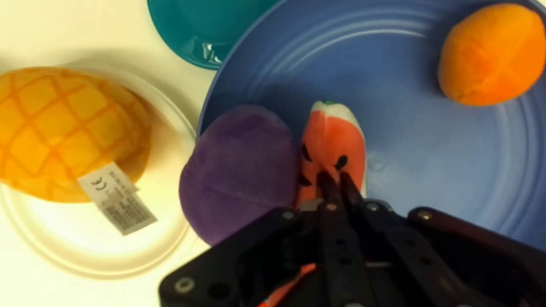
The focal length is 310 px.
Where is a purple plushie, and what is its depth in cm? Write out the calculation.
Location: (241, 172)
Edge pixels: (180, 198), (293, 141)
Apparent span = sqrt((293 - 180)^2 + (198 - 141)^2) = 127 px
Actual span: about 6.7 cm
Distance = focal length * actual span / apparent span = 310 * 6.7 / 127 = 16.4 cm
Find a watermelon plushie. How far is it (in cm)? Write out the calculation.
Location: (335, 131)
Edge pixels: (301, 155), (365, 155)
Apparent span = 365 - 301 = 64 px
Actual span: about 3.5 cm
Distance = focal length * actual span / apparent span = 310 * 3.5 / 64 = 17.0 cm
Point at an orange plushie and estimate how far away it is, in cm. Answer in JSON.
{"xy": [492, 55], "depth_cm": 17.2}
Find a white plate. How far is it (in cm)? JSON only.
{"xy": [81, 238], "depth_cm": 26.8}
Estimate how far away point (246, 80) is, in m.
0.195
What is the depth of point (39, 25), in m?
0.238
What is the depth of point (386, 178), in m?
0.234
